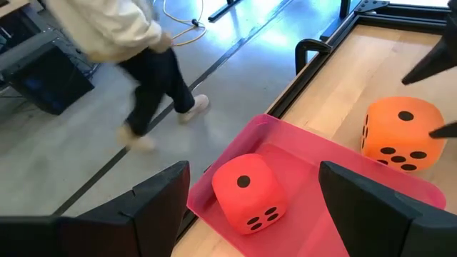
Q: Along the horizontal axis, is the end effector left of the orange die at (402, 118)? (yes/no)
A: yes
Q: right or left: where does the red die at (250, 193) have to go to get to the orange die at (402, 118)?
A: right
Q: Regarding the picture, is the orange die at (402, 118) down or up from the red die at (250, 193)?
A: up
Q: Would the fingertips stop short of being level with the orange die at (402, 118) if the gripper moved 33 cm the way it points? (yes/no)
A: no
